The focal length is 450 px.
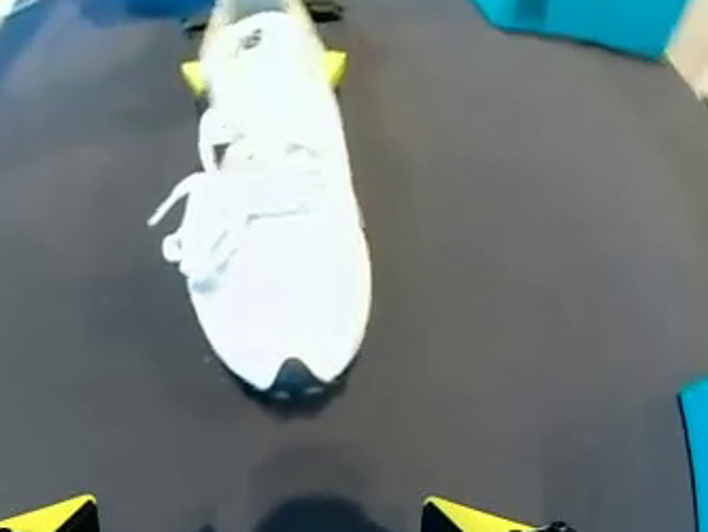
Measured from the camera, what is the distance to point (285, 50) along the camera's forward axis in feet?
0.77

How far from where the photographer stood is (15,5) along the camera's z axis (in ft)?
1.60

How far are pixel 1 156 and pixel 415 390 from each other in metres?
0.42

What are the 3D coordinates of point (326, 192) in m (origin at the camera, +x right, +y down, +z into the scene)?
(-0.013, -0.037, 0.225)

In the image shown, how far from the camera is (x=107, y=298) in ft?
0.86

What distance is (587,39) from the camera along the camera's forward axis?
1.528 feet

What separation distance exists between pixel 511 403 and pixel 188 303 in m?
0.21

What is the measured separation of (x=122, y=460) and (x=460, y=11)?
54.9cm

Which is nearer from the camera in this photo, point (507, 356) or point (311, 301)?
point (311, 301)

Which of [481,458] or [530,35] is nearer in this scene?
[481,458]

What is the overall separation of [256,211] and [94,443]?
0.553 feet

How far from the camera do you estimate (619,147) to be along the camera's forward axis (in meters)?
0.38

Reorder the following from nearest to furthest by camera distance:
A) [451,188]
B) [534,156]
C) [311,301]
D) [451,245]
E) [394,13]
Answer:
[311,301], [451,245], [451,188], [534,156], [394,13]

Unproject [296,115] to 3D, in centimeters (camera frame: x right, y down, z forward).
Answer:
(-2.8, -8.1, 23.0)

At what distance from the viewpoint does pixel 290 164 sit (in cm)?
22.1

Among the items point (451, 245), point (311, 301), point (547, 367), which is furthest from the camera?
point (451, 245)

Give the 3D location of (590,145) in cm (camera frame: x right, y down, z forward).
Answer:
(22.4, -11.9, 37.0)

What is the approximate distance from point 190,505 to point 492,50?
48.6 centimetres

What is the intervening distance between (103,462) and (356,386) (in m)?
0.16

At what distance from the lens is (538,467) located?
23.7 cm

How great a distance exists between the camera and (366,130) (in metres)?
0.34

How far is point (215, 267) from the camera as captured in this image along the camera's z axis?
0.21 metres

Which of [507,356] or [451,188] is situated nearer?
[507,356]
